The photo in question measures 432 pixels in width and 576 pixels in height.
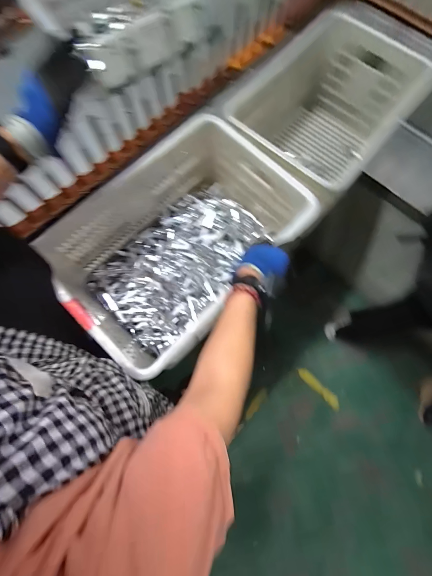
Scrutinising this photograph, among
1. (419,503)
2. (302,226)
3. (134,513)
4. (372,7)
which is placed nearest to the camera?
(134,513)

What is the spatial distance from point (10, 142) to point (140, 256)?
0.39m

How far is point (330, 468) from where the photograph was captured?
133.5 centimetres

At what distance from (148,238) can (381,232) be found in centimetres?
96.4

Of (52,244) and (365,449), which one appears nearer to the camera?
(52,244)

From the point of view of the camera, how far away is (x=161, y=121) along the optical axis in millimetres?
759

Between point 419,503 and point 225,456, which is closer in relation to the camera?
point 225,456

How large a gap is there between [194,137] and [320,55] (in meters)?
0.51

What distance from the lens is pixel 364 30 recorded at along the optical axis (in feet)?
2.50

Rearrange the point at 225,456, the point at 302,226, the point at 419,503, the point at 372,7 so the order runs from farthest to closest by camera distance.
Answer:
1. the point at 419,503
2. the point at 372,7
3. the point at 302,226
4. the point at 225,456

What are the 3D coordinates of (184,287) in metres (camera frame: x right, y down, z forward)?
(-0.084, -0.003, 0.683)

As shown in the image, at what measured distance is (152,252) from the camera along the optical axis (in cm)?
74.0

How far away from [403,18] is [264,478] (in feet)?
6.58

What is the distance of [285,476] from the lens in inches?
53.28

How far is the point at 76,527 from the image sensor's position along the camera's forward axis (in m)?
0.15

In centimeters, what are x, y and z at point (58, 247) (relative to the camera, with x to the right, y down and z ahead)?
(-34.1, -8.7, 56.5)

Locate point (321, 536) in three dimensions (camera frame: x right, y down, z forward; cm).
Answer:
(51.1, 120.8, 126.7)

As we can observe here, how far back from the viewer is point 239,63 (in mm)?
849

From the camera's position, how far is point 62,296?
49.5cm

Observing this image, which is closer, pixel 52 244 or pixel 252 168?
pixel 52 244

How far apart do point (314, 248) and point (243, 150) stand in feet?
2.41

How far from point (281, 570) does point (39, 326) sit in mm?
1623

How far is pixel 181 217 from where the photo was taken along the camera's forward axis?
75.6 cm
